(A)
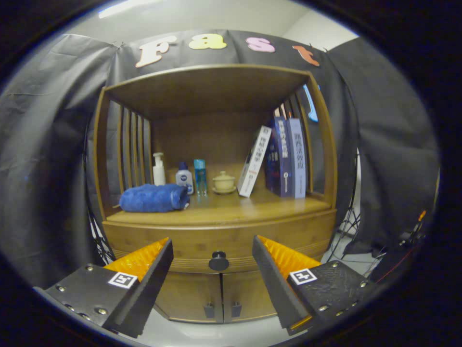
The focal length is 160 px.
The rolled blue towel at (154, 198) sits 33 cm from the camera.
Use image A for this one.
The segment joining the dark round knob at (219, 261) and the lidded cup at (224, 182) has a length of 33 cm.
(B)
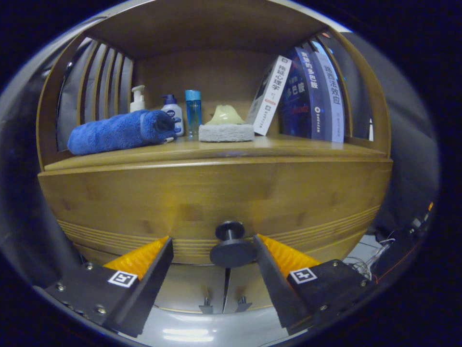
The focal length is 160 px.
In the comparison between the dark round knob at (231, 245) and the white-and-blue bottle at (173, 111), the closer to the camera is the dark round knob.
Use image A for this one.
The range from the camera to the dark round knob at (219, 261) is 24 cm.
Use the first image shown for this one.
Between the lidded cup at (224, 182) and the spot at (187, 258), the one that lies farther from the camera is the lidded cup at (224, 182).
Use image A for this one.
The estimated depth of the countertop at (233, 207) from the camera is 38 cm.
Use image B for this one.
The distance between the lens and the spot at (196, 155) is 13 cm.
